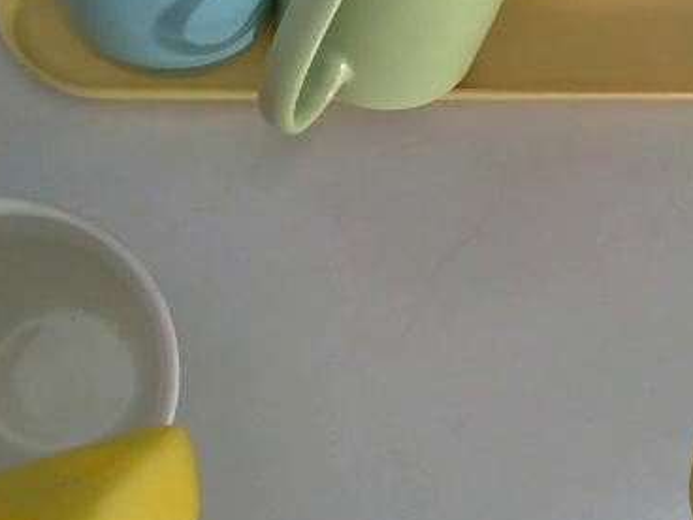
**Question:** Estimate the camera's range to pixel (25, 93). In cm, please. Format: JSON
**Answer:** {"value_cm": 27.6}

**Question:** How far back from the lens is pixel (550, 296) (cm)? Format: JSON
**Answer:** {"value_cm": 30.0}

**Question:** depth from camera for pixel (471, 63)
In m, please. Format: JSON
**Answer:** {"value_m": 0.305}

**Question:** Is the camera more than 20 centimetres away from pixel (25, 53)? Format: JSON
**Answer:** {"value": true}

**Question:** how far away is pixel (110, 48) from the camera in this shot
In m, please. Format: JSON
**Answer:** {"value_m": 0.262}

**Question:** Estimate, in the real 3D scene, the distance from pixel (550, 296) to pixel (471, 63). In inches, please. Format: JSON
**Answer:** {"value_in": 4.1}

